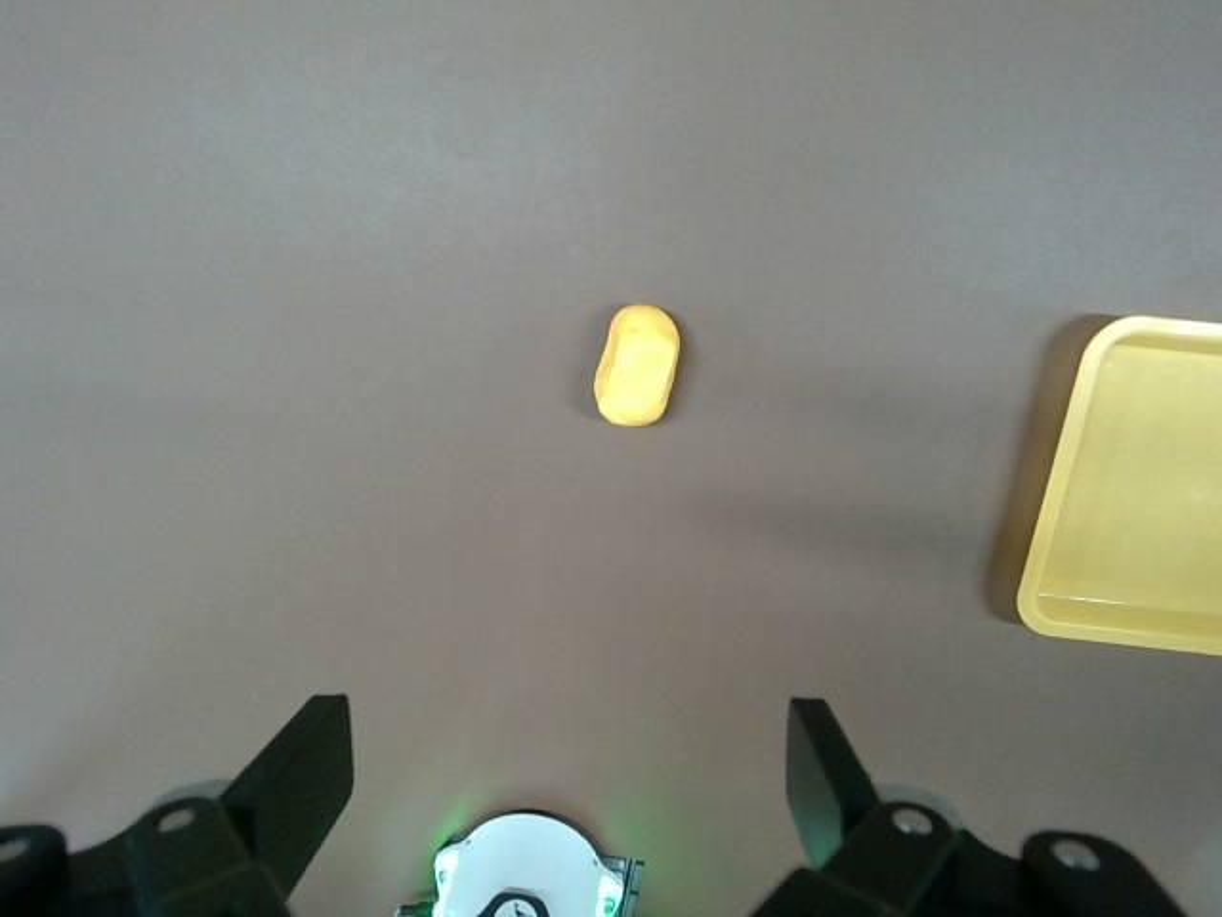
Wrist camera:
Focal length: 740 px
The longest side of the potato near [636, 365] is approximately 93mm.
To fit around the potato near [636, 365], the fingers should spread 59mm.
